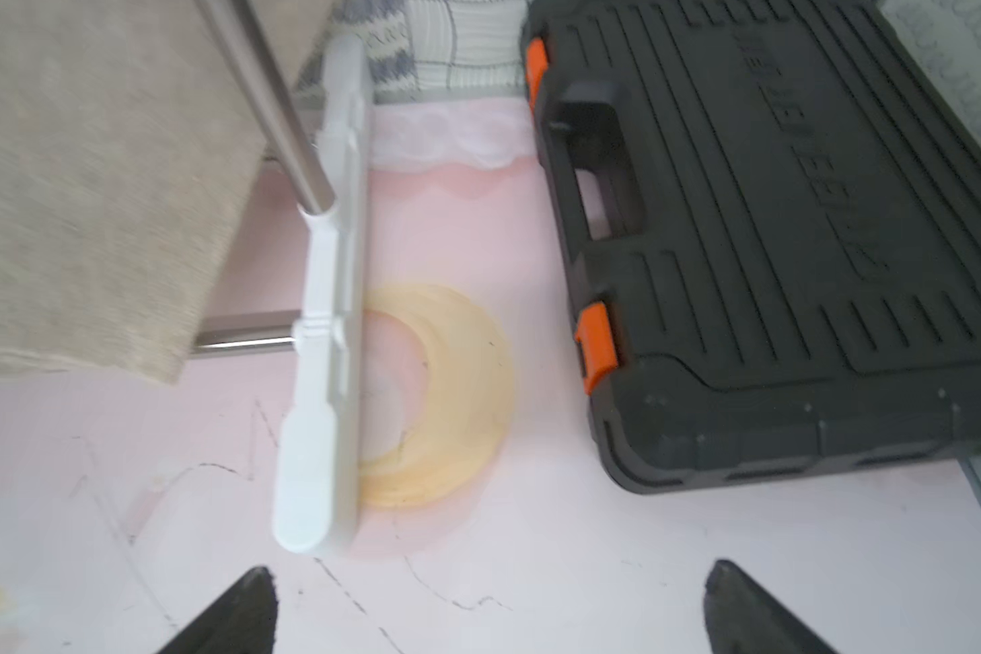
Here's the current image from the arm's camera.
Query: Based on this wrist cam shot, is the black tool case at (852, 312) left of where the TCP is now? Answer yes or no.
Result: no
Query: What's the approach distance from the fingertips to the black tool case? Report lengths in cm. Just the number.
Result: 16.0
